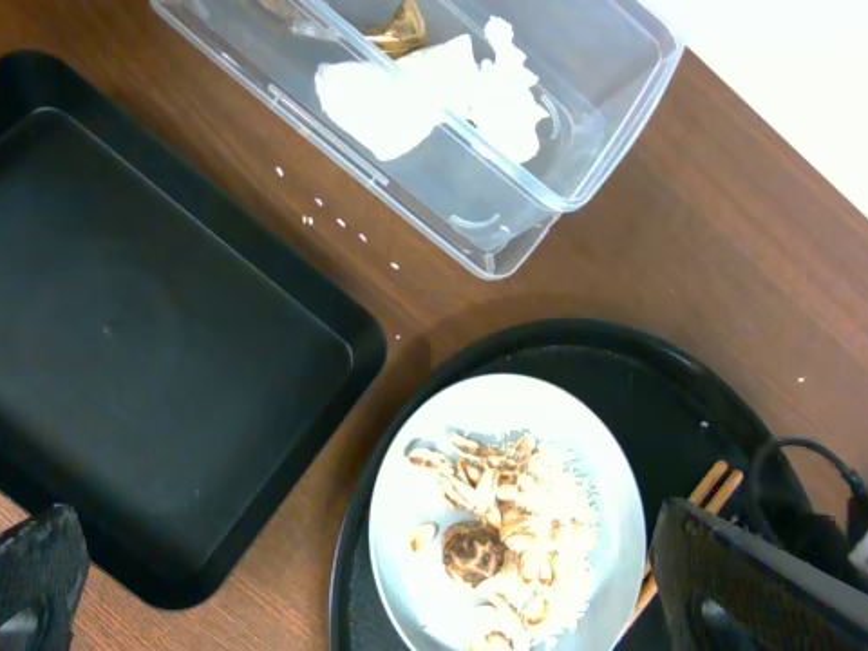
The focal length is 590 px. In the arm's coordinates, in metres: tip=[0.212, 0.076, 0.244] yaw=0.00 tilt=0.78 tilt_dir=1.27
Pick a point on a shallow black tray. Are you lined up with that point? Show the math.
Shallow black tray: at (103, 344)
Going straight down, the gripper lands at: (241, 503)
Gap right in the picture ≈ -0.083 m
Gap up in the picture ≈ 0.086 m
Picture right, in the arm's axes = (cos(yaw), sin(yaw)) = (cos(0.00), sin(0.00)) = (1.000, 0.000)
Picture up, in the arm's axes = (-sin(yaw), cos(yaw)) = (0.000, 1.000)
Move = gap right × picture right + gap up × picture up = -0.083 × (1.000, 0.000) + 0.086 × (0.000, 1.000) = (-0.083, 0.086) m
Goal = tip + move = (0.212, 0.076) + (-0.083, 0.086) = (0.129, 0.162) m
Distance to move = √((-0.083)² + 0.086²) = 0.120 m
Lined up (within 0.02 m)? 0.120 ≥ 0.02, so no
